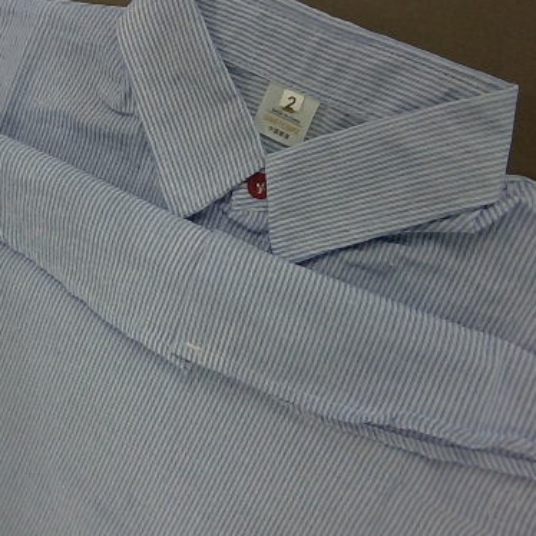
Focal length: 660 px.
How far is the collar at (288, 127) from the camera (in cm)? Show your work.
True size ≈ 17.3 cm
Edge pixels: (124, 62), (483, 204)
Size in the image = √((483 - 124)² + (204 - 62)²) = 386 px
Distance = focal length × true size / size in the image = 660 × 17.3 / 386 = 29.6 cm
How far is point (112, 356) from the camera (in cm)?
33.5
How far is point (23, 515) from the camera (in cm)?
35.3
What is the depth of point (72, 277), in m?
0.337
